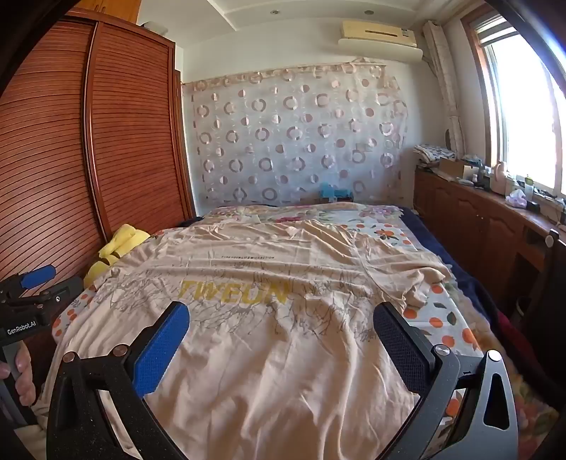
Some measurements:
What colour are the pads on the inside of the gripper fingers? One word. Blue
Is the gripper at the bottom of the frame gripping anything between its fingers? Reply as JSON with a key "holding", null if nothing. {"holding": null}
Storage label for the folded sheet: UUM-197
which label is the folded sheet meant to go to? UUM-197
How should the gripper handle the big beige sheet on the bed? Pinch an edge, lift gently
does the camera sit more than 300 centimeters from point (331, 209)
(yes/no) no
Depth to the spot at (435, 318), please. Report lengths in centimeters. approx. 22.3 centimeters
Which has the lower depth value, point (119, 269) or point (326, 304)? point (326, 304)
